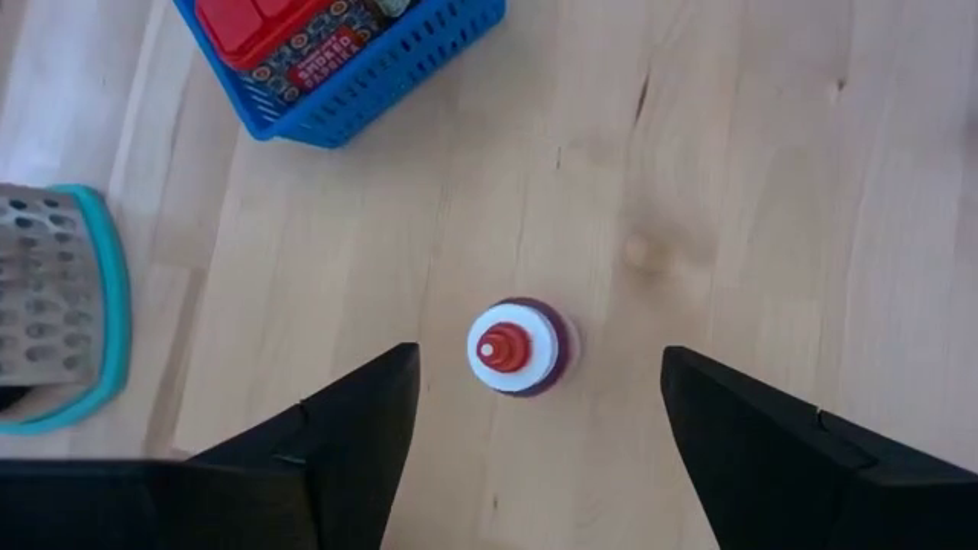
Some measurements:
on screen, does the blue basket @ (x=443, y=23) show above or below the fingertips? above
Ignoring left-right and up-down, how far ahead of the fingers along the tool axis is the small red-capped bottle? 38 mm
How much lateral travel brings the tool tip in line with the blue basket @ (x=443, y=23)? left by 35 mm
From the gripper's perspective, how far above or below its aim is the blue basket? up by 91 mm
